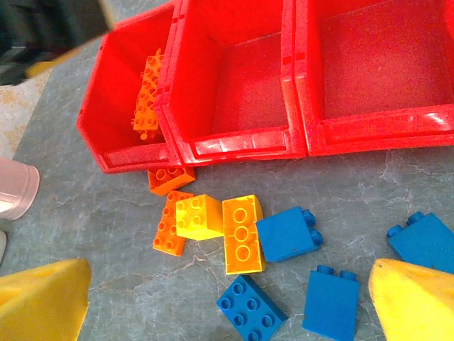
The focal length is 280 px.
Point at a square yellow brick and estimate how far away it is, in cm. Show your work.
Location: (199, 213)
Opposite edges: (176, 217), (221, 217)
Size in pixels = 221 - 176 = 45 px
True size ≈ 4.1 cm
Depth = focal length * true size / size in pixels = 280 * 4.1 / 45 = 25.5 cm
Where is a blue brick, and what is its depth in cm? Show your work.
Location: (246, 305)
Opposite edges: (234, 325), (266, 295)
Size in pixels = sqrt((266 - 234)^2 + (325 - 295)^2) = 44 px
True size ≈ 3.4 cm
Depth = focal length * true size / size in pixels = 280 * 3.4 / 44 = 21.6 cm
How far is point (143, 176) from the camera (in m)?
0.34
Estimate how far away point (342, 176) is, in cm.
23.8
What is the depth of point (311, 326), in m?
0.18
